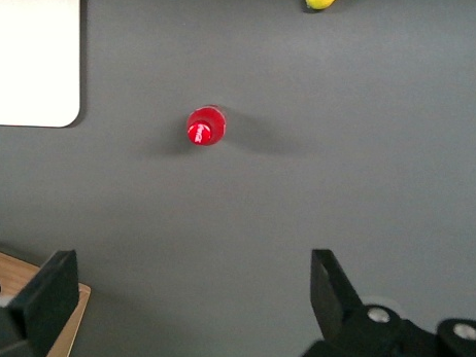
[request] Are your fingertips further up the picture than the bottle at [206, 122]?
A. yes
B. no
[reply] B
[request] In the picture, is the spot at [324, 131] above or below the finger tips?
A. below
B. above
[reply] B
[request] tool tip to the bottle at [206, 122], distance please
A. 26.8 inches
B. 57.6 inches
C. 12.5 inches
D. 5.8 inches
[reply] C
